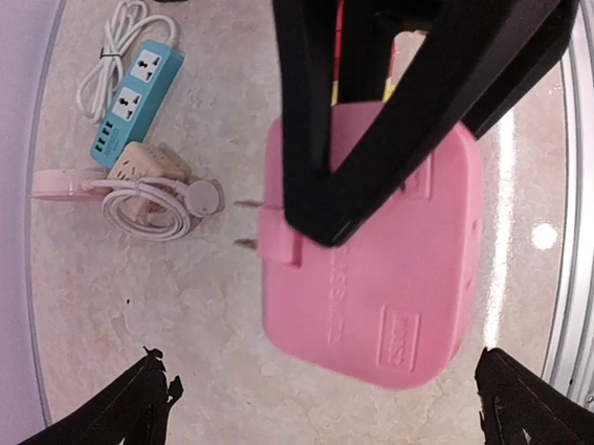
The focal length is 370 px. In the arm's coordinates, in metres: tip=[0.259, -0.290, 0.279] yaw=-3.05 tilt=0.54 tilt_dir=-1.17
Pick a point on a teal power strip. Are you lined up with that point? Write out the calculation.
Teal power strip: at (137, 102)
Spot straight below the gripper: (368, 260)
Gap right in the image ≈ -0.249 m
Gap up in the image ≈ 0.177 m
Image right, in the arm's axes = (cos(yaw), sin(yaw)) = (cos(-3.05), sin(-3.05)) = (-0.996, -0.091)
Image up, in the arm's axes = (-sin(yaw), cos(yaw)) = (0.091, -0.996)
Move = gap right × image right + gap up × image up = -0.249 × (-0.996, -0.091) + 0.177 × (0.091, -0.996) = (0.264, -0.154) m
New position = tip + move = (0.259, -0.290) + (0.264, -0.154) = (0.523, -0.444) m
Length of the move = √(0.264² + (-0.154)²) = 0.306 m
Lined up (within 0.02 m)? 0.306 ≥ 0.02, so no
